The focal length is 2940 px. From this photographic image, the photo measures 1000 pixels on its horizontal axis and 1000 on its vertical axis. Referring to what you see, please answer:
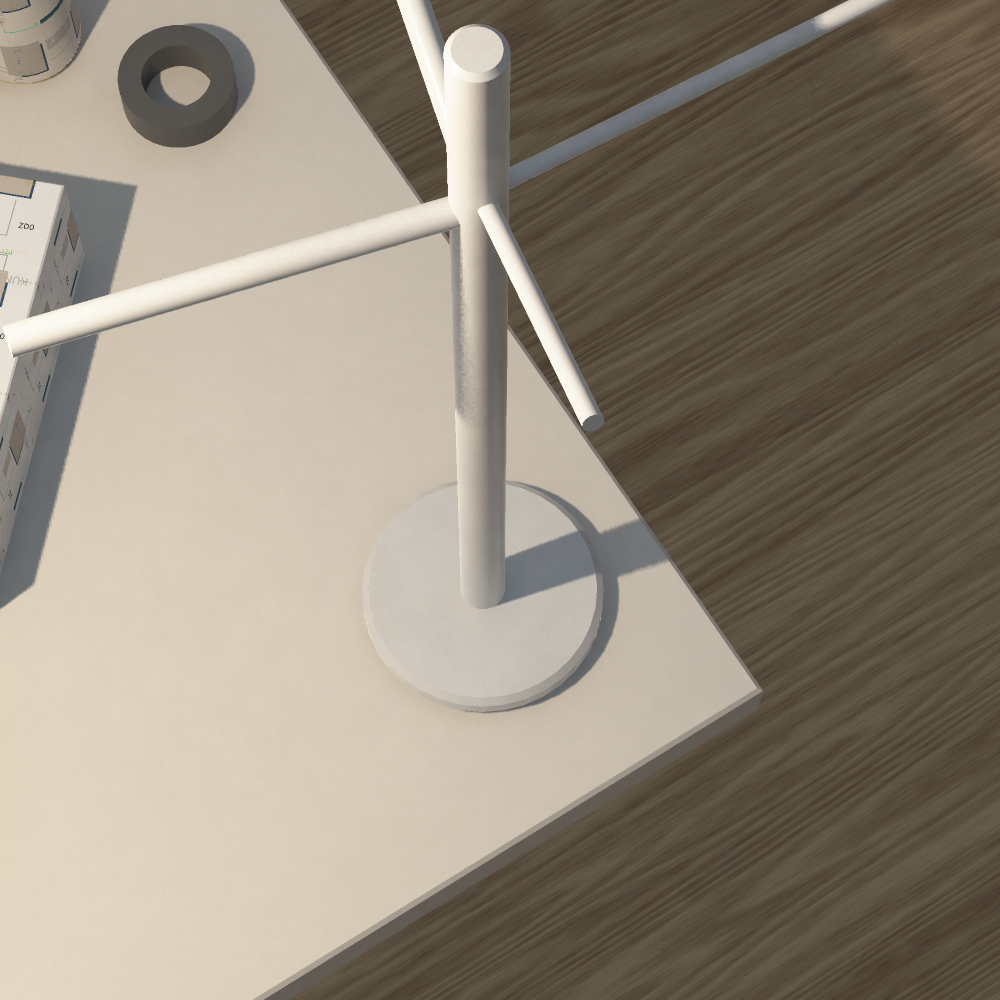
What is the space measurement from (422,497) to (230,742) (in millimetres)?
135

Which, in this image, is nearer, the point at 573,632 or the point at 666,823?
the point at 573,632

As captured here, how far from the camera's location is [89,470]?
1295 millimetres

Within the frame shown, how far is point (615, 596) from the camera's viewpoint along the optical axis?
127.4cm

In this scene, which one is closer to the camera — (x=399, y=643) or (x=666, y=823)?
(x=399, y=643)

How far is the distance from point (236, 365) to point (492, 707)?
0.199 m

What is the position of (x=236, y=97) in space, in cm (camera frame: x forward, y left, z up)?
(135.7, 12.2, 18.6)

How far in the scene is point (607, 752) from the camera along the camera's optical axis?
1249mm

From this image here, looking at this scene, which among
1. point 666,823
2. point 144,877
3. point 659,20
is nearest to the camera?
point 144,877

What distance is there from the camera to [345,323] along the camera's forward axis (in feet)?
4.333

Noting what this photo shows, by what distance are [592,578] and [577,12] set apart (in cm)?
117.2

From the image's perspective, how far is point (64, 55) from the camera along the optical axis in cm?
135.5

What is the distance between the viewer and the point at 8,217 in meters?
1.262

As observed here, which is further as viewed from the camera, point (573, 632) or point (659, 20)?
point (659, 20)

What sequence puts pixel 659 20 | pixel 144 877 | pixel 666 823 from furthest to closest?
pixel 659 20 → pixel 666 823 → pixel 144 877

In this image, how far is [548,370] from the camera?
2.243 meters

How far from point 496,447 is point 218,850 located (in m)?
0.249

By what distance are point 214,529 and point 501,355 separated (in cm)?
30.4

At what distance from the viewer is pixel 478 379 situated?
3.367 feet

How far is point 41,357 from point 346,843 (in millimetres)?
252

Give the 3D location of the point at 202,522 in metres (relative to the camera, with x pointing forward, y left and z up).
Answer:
(1.286, 0.130, -0.010)

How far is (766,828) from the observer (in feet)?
6.937

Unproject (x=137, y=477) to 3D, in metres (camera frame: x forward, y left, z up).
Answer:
(1.294, 0.160, 0.010)
